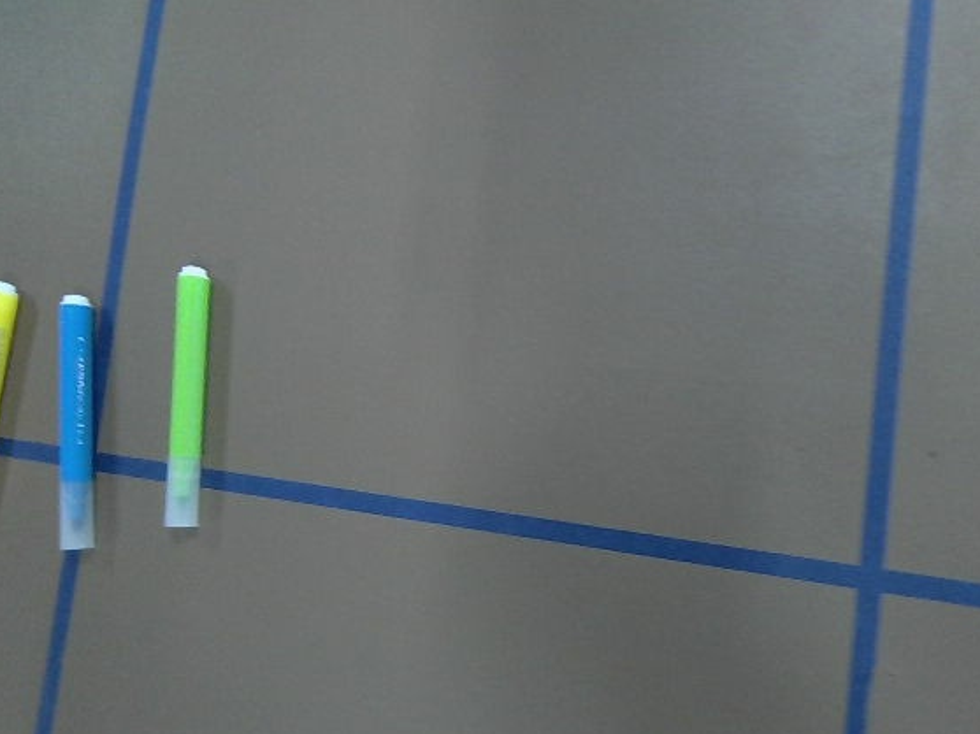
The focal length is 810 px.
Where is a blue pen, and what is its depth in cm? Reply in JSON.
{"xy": [78, 315], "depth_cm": 42.5}
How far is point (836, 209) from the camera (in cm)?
36.6
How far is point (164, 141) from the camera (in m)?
0.441
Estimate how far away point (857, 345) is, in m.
0.358
